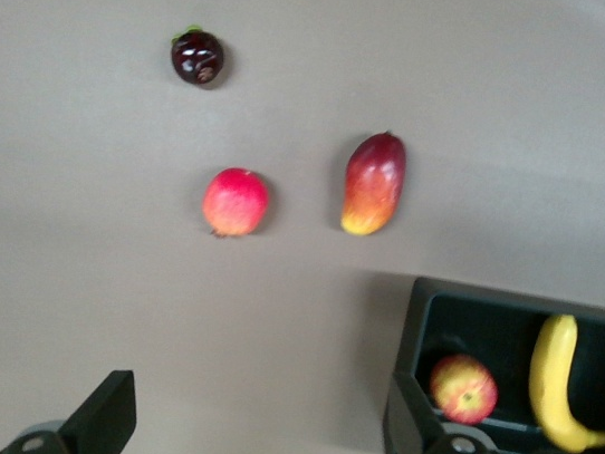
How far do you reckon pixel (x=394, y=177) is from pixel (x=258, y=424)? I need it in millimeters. 383 mm
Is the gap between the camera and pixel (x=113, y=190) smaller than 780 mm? Yes
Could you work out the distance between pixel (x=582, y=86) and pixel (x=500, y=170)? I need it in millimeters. 132 mm
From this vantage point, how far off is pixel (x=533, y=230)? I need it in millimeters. 543 mm
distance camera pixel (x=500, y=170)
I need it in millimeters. 534 mm
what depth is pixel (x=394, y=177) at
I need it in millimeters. 489 mm
